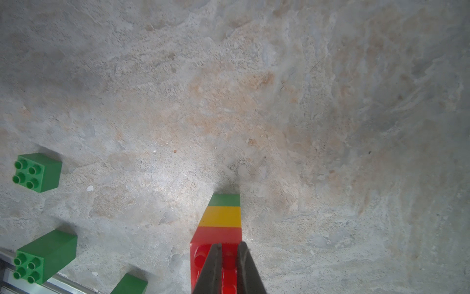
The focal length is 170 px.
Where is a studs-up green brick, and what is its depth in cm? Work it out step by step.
Pixel: (38, 169)
Opposite edges: (33, 190), (40, 153)
Apparent size = √((40 - 33)² + (190 - 153)²) = 38 px
Actual size ≈ 4.1 cm
Distance = focal length · actual size / apparent size = 170 · 4.1 / 38 = 18.3 cm
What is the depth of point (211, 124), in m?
0.18
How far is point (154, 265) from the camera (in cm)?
21.3
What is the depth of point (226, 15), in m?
0.17
